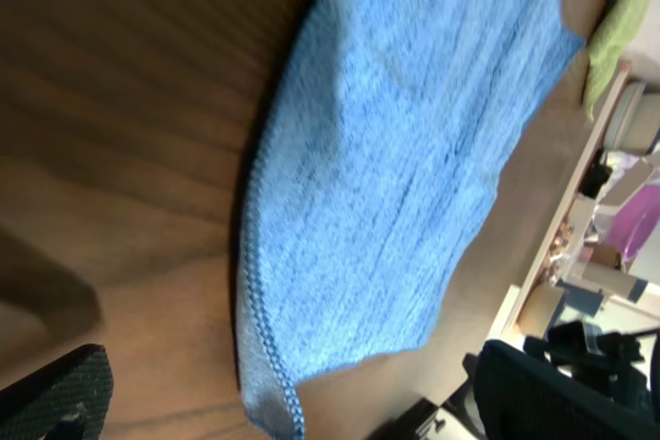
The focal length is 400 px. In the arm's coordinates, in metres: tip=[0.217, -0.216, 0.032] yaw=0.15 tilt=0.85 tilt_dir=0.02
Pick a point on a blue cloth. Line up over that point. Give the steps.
Blue cloth: at (419, 80)
Going straight down, the gripper lands at: (173, 280)
Gap right in the image ≈ 0.140 m
Gap up in the image ≈ 0.037 m
Image right, in the arm's axes = (cos(yaw), sin(yaw)) = (cos(0.15), sin(0.15)) = (0.989, 0.149)
Image up, in the arm's axes = (-sin(yaw), cos(yaw)) = (-0.149, 0.989)
Move = gap right × image right + gap up × image up = 0.140 × (0.989, 0.149) + 0.037 × (-0.149, 0.989) = (0.133, 0.057) m
New position = tip + move = (0.217, -0.216) + (0.133, 0.057) = (0.350, -0.159) m
Length of the move = √(0.133² + 0.057²) = 0.145 m
Lined up before the move (within 0.02 m)? 0.145 ≥ 0.02, so no
